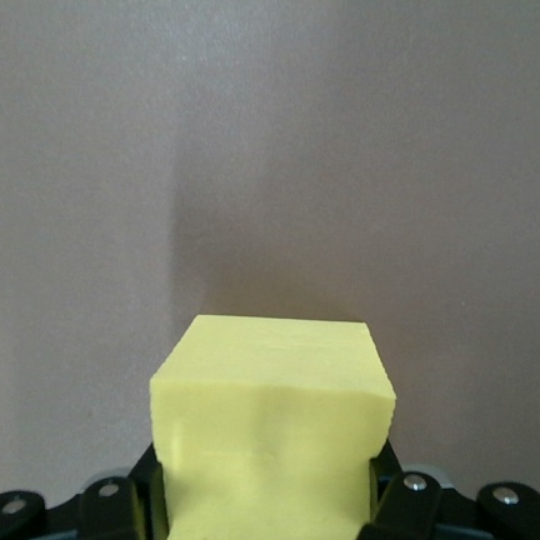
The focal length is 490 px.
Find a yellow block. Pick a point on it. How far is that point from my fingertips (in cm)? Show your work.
Where the fingertips would meet: at (273, 436), depth ~ 16.4 cm
Yellow block: at (273, 409), depth ~ 11.5 cm
Forward = object depth - fingertip depth = 11.5 - 16.4 = -4.9 cm
Right of the fingertips ~ 0.3 cm
Down from the fingertips ~ -2.4 cm
Straight-line distance = sqrt(forward**2 + right**2 + down**2) = sqrt((-4.9)**2 + 0.3**2 + (-2.4)**2) = 5.5 cm
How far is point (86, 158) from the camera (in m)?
0.172
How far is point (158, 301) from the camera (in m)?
0.180
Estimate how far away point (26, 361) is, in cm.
18.1
